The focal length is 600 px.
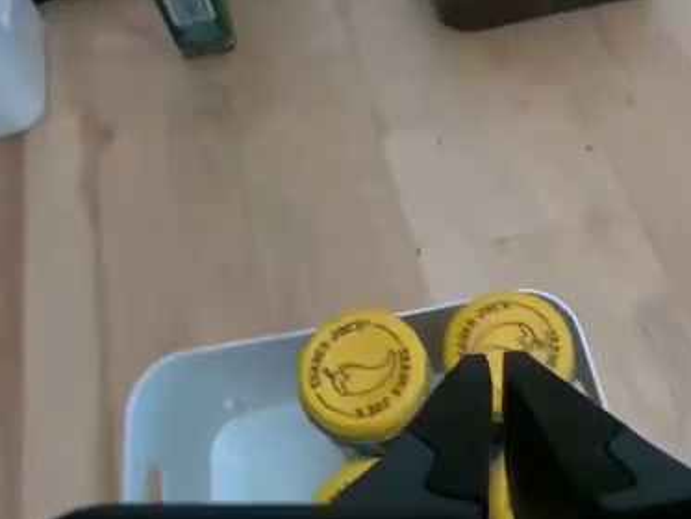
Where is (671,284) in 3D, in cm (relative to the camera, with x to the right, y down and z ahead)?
(19.4, 1.5, 33.3)

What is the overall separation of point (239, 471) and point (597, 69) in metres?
0.356

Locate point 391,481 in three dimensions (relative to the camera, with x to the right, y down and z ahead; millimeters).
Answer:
(5, 23, 61)

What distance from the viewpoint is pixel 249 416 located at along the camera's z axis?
1.087ft

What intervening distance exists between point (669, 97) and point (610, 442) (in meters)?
0.408

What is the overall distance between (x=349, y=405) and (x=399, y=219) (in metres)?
0.185

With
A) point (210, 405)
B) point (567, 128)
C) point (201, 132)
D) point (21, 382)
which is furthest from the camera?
point (201, 132)

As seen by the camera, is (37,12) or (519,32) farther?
(37,12)

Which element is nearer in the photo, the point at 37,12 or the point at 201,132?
the point at 201,132

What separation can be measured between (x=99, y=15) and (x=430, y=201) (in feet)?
1.029

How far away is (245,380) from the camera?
0.993ft

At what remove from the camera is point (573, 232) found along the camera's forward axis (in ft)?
1.178

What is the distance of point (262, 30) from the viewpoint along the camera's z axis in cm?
47.7

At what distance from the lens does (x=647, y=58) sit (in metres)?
0.417

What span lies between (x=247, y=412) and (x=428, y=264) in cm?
13.4

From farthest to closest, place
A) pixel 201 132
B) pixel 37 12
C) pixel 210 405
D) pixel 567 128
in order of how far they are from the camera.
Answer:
pixel 37 12 > pixel 201 132 > pixel 567 128 > pixel 210 405

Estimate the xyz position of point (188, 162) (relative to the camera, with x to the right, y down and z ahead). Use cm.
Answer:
(-10.3, -6.5, 42.4)

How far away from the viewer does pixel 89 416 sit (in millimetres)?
349

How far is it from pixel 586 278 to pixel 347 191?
161mm

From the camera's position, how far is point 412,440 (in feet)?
0.232

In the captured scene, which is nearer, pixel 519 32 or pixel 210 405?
pixel 210 405

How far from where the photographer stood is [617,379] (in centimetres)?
31.3

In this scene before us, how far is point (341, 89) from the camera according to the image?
437 mm
